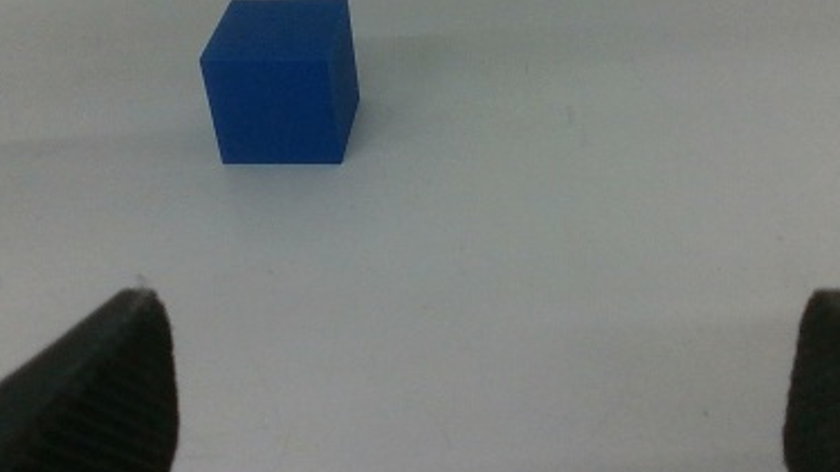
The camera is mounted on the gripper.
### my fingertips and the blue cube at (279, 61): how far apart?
Approximately 274 mm.

